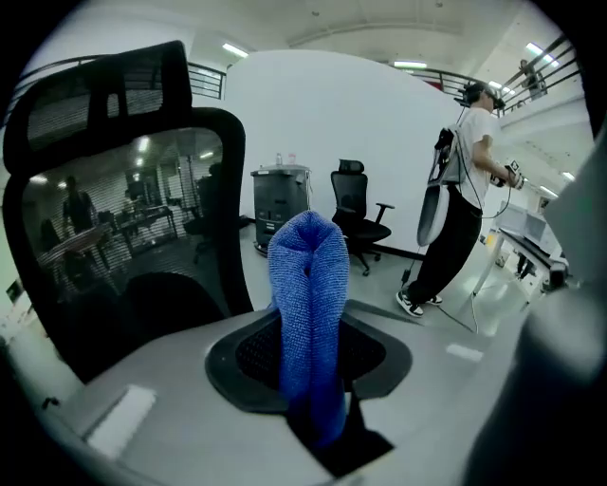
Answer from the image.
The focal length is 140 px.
- What depth does the camera see pixel (314, 128) at? (Unit: cm) Just the number.
= 157.5
- Give me the depth of pixel (289, 121). (Unit: cm) Just the number.
= 165.7
- In this picture, how far from the camera is pixel (288, 197)? (Unit: cm) Just the number.
= 135.3
- Camera-to-pixel (386, 320) range? (Unit: cm) Just the number.
= 7.4
- What's the z-distance of pixel (195, 167) from the camera? (Unit: cm) Just the number.
= 16.3
- How far does the camera sit from pixel (317, 285)? (Unit: cm) Just the number.
= 9.4
- Quick one: depth of pixel (281, 308)? (Unit: cm) Just the number.
= 8.9
